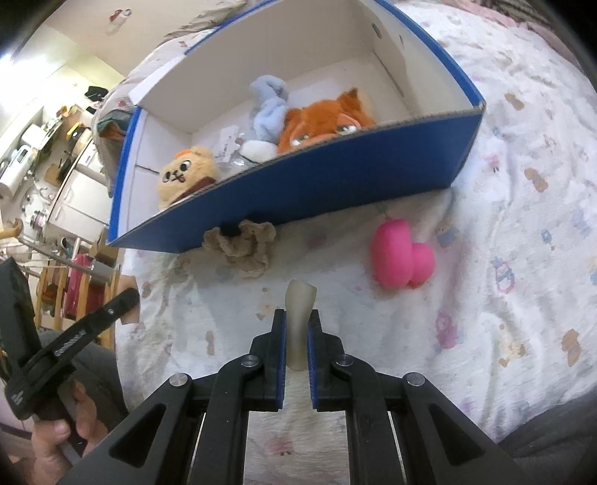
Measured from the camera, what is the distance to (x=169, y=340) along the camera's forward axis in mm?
247

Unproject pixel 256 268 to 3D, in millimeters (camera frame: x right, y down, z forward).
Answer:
(-38, 9, 219)

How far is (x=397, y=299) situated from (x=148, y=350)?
1.017ft

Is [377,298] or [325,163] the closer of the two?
[325,163]

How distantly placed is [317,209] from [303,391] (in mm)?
151

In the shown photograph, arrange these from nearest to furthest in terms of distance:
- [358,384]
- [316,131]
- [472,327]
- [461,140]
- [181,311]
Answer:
[358,384], [461,140], [472,327], [316,131], [181,311]

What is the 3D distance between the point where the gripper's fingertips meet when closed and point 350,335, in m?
0.057

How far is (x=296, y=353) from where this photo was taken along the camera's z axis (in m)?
0.122

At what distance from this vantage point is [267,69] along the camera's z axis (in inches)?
9.08

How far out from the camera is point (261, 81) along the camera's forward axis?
195 millimetres

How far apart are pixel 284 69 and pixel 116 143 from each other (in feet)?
1.971

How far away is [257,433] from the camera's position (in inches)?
6.28

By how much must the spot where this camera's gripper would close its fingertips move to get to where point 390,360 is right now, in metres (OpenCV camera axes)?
(0.065, 0.035, 0.012)

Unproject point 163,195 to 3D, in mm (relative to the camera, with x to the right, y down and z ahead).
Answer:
(-160, -76, 236)

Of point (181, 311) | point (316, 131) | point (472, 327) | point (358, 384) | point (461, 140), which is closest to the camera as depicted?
point (358, 384)

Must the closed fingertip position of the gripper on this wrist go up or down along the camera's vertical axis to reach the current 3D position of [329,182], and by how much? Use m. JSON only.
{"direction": "up", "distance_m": 0.084}

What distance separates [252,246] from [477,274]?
19.1 centimetres

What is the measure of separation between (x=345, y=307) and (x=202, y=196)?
0.131 meters

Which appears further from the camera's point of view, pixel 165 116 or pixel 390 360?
pixel 165 116

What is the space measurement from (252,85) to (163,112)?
0.578ft

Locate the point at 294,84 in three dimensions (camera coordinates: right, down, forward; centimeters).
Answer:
(-0.3, -23.7, 24.7)

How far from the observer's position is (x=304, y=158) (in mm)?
104

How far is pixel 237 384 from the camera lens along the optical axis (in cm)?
6.5

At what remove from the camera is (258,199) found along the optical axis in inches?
5.97

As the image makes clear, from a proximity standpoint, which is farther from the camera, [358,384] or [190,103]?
[190,103]

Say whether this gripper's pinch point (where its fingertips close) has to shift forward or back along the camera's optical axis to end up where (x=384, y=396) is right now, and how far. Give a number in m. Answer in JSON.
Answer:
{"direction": "back", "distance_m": 0.068}

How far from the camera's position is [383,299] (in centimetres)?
16.2
